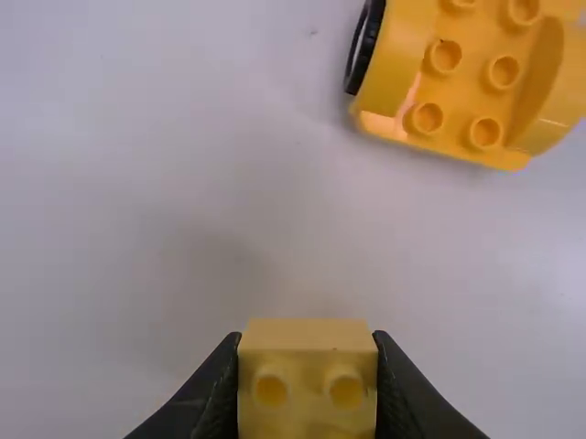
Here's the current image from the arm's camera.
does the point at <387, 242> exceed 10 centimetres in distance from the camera yes
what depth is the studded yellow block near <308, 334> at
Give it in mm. 92 millimetres.
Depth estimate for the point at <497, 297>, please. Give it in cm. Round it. Estimated at 13 centimetres.
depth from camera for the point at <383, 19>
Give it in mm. Roughly 79 millimetres.
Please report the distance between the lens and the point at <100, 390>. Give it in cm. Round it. I'd estimate 13 centimetres.
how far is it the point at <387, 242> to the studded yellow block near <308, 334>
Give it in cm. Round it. Around 5 centimetres, point to point.
